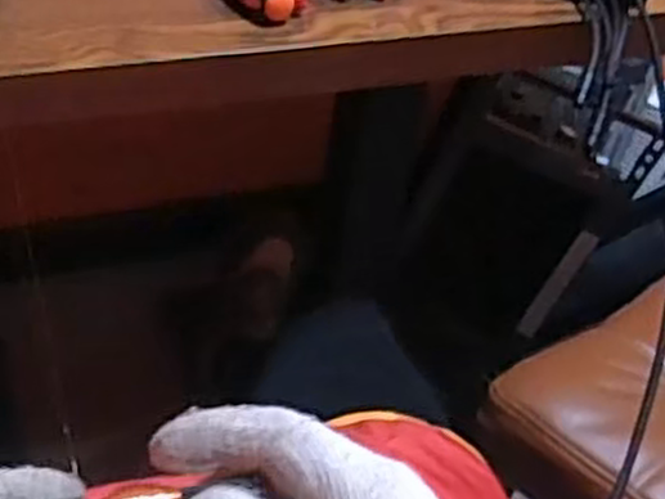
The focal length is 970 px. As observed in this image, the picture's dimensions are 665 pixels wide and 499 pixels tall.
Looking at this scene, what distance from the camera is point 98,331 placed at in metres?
1.285

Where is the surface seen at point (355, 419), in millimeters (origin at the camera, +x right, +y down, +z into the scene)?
(15, 117, 671)

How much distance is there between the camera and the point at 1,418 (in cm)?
123.6

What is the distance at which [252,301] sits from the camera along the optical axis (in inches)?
47.07

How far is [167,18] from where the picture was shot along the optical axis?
634 mm

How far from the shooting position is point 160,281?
4.252 ft

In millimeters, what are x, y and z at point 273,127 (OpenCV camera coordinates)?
(-75, -153, 1215)

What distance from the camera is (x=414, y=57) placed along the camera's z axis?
1072mm

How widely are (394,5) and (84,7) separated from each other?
0.732 ft

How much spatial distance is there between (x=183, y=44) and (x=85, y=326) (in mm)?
729

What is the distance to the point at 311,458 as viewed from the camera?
337 millimetres

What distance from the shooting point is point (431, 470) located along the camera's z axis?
2.044 ft

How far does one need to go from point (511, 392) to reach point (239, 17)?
0.390m

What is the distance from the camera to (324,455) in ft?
1.111

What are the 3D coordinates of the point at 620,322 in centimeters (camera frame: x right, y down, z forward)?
(25.2, 6.3, 86.9)
